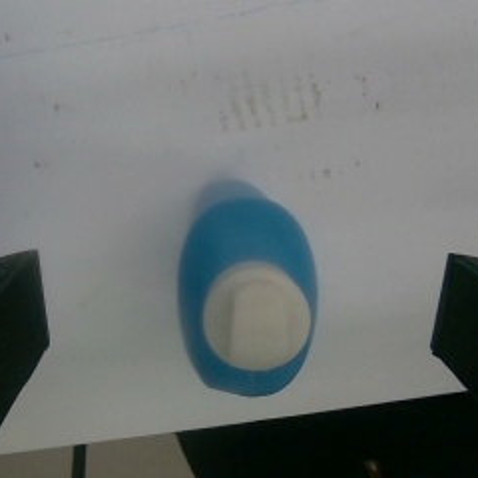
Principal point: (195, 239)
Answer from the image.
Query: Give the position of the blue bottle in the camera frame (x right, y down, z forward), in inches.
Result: 0.6, 0.4, 5.1
